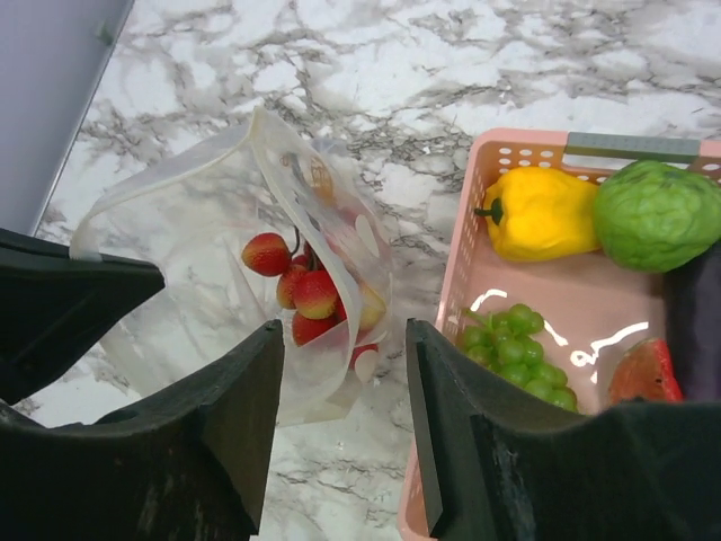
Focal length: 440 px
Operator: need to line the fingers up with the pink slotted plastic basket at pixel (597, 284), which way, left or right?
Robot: Right
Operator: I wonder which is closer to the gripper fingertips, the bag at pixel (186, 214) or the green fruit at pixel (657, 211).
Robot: The green fruit
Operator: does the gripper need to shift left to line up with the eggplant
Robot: No
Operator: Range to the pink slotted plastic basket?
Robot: ~35.5 centimetres
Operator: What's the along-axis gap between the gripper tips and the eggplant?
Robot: ~10.4 centimetres
